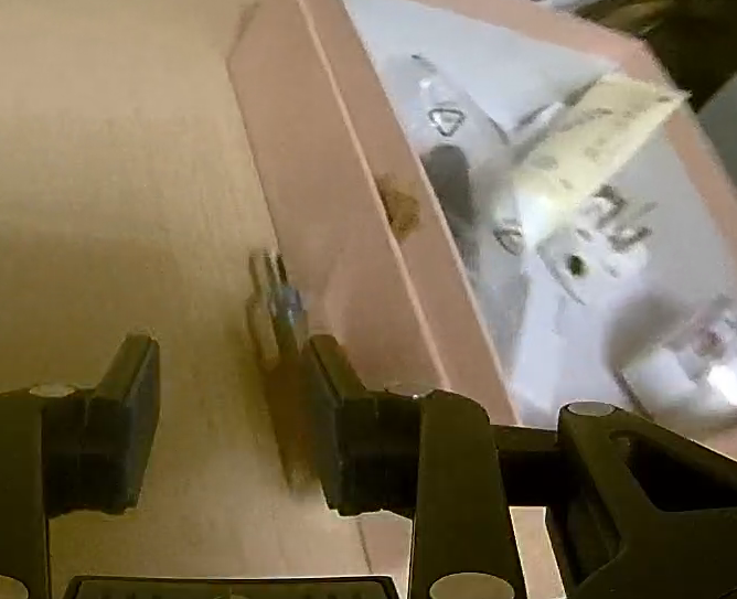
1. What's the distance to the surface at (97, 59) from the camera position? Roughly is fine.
11 inches
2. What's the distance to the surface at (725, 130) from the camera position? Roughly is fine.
15 inches
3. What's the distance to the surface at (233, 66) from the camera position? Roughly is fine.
12 inches
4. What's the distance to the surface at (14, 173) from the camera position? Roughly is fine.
9 inches
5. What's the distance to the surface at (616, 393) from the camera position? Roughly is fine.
13 inches
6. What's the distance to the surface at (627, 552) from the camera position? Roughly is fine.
3 inches
